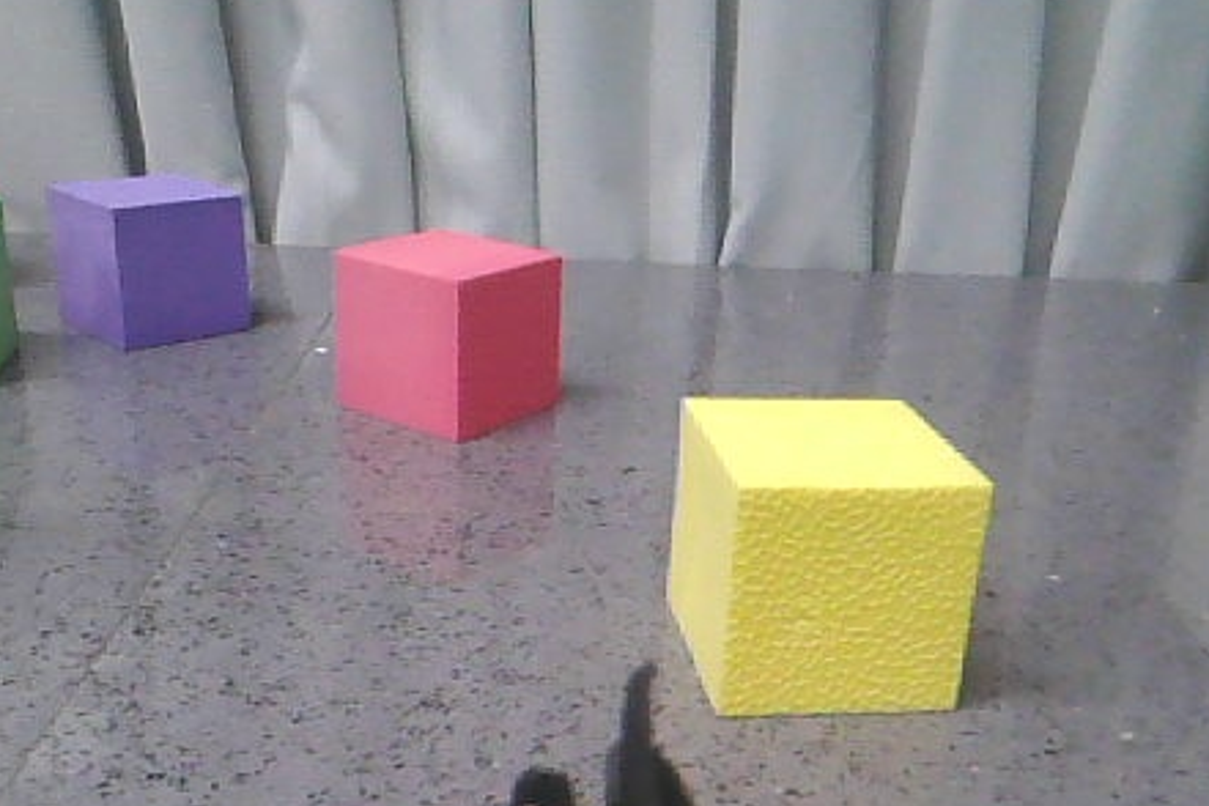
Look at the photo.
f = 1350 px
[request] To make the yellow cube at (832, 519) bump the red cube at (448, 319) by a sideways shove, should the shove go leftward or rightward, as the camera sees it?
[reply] leftward
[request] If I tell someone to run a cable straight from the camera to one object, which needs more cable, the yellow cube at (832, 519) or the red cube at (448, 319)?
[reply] the red cube
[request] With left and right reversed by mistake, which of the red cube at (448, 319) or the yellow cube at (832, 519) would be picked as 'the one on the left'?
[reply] the yellow cube
